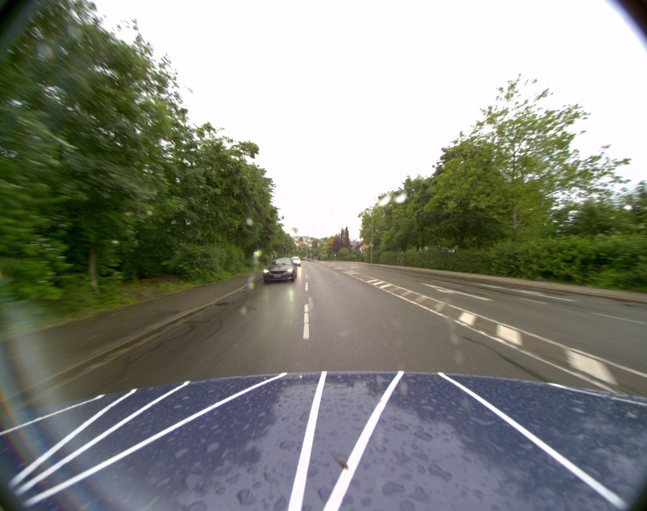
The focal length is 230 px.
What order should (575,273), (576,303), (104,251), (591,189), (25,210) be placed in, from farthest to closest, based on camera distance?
(591,189) → (575,273) → (576,303) → (104,251) → (25,210)

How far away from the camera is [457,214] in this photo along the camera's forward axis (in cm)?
1877

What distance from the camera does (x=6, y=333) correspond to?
4.44 m

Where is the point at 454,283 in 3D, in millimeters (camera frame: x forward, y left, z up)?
(13216, -7561, -1476)

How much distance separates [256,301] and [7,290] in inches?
220

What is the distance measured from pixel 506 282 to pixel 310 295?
11.9 meters

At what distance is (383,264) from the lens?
39230 mm

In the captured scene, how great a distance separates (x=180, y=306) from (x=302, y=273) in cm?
1463

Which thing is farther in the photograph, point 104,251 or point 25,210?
point 104,251

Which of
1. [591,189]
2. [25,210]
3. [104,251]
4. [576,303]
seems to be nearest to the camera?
[25,210]

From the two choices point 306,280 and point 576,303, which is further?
point 306,280

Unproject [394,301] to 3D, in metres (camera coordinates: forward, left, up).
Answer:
(8.01, -2.44, -1.51)

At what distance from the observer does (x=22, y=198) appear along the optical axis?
165 inches

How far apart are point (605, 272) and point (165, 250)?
20445mm

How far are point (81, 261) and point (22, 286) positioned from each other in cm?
252

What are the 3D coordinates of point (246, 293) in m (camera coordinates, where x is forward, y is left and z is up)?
(10.76, 3.70, -1.67)

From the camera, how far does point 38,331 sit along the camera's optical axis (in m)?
4.74

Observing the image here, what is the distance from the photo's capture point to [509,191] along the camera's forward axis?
1466 cm

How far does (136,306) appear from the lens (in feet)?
25.8

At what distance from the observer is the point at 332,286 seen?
1220 centimetres

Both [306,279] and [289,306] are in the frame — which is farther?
[306,279]

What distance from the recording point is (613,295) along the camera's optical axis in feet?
28.9

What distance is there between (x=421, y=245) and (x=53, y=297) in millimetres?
31788
